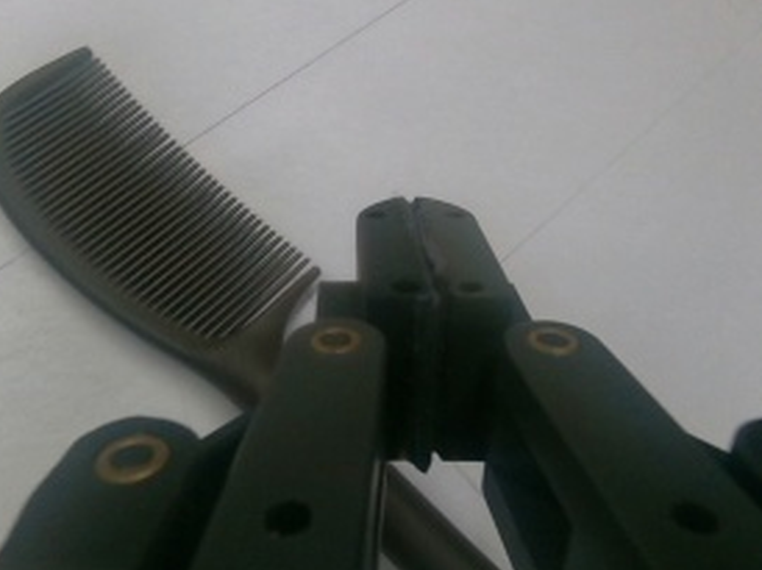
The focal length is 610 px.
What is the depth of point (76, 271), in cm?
16.9
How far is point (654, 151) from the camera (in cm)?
21.7
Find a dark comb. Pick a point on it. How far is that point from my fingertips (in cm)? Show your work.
Where the fingertips would meet: pixel (396, 282), depth ~ 10.8 cm
Dark comb: pixel (112, 204), depth ~ 17.6 cm
Forward = object depth - fingertip depth = 17.6 - 10.8 = 6.8 cm
Right of the fingertips ~ -8.0 cm
Down from the fingertips ~ -2.6 cm
Distance = sqrt(forward**2 + right**2 + down**2) = sqrt(6.8**2 + (-8.0)**2 + (-2.6)**2) = 10.8 cm
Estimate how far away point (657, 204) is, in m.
0.212
